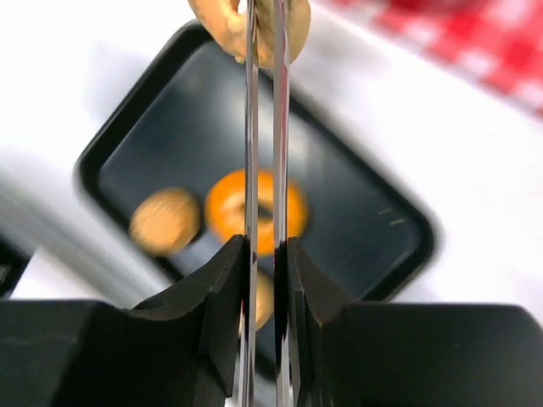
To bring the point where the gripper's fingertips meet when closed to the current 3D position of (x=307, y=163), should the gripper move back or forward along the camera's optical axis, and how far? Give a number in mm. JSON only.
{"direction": "forward", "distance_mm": 198}

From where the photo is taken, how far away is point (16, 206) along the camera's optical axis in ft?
1.352

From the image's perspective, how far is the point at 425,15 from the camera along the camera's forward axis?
0.308 meters

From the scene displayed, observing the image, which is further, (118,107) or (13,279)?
(13,279)

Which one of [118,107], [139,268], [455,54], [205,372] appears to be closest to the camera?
[205,372]

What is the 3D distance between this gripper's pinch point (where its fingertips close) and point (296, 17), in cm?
14.0

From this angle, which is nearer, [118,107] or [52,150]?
[118,107]

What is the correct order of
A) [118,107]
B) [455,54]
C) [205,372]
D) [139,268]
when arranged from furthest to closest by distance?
[139,268] > [118,107] > [455,54] > [205,372]

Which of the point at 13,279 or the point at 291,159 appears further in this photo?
the point at 13,279

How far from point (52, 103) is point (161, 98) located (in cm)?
14.2

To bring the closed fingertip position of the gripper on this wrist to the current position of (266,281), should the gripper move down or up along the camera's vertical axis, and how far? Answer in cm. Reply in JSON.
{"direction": "down", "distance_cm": 6.4}

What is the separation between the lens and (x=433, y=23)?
30.7 cm

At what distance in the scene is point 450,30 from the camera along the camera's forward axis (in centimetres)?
30.5

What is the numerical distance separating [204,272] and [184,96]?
1.020 feet

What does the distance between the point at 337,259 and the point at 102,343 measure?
0.322m

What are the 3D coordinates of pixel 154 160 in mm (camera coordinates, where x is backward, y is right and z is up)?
(-376, -141, 46)

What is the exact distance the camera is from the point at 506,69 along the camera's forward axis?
0.980 ft

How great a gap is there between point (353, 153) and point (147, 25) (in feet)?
0.883

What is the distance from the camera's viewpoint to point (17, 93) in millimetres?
401

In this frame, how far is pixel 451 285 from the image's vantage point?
1.081 ft

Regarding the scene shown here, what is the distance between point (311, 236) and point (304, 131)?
10.9cm

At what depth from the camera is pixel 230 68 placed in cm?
35.6

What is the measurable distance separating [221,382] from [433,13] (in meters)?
0.351

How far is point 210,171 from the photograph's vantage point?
0.365 meters

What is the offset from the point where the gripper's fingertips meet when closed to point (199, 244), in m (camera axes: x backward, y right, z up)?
(-0.224, -0.083, -0.030)

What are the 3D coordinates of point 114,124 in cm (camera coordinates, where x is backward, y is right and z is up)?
(-36.4, -18.2, 8.5)

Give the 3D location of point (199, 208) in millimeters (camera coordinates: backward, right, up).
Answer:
(-370, -88, -8)
